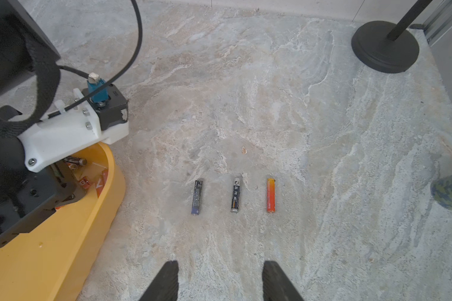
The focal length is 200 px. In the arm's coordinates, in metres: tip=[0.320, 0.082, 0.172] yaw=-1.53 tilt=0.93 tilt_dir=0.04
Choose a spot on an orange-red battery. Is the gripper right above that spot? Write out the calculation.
Orange-red battery: pixel (271, 201)
Spot straight below the gripper: (220, 265)
Offset right in the picture: about 0.066 m
Offset up in the picture: about 0.070 m
Picture right, in the arm's axes = (cos(yaw), sin(yaw)) = (cos(-1.53), sin(-1.53)) = (0.041, -0.999)
Picture up, in the arm's axes = (-sin(yaw), cos(yaw)) = (0.999, 0.041)
Move = offset right * picture right + offset up * picture up = 0.066 * (0.041, -0.999) + 0.070 * (0.999, 0.041) = (0.073, -0.063) m
Goal = tip + move = (0.320, 0.082) + (0.073, -0.063) = (0.393, 0.019) m
Length of the move = sqrt(0.073^2 + (-0.063)^2) = 0.096 m
Lined up (within 0.02 m)? 0.096 >= 0.02, so no
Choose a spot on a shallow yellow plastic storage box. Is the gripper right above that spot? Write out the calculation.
Shallow yellow plastic storage box: pixel (20, 282)
Spot straight below the gripper: (220, 265)
Offset right in the picture: about -0.229 m
Offset up in the picture: about -0.019 m
Picture right, in the arm's axes = (cos(yaw), sin(yaw)) = (cos(-1.53), sin(-1.53)) = (0.041, -0.999)
Picture up, in the arm's axes = (-sin(yaw), cos(yaw)) = (0.999, 0.041)
Move = offset right * picture right + offset up * picture up = -0.229 * (0.041, -0.999) + (-0.019) * (0.999, 0.041) = (-0.028, 0.228) m
Goal = tip + move = (0.320, 0.082) + (-0.028, 0.228) = (0.292, 0.310) m
Length of the move = sqrt((-0.028)^2 + 0.228^2) = 0.230 m
Lined up (within 0.02 m)? 0.230 >= 0.02, so no
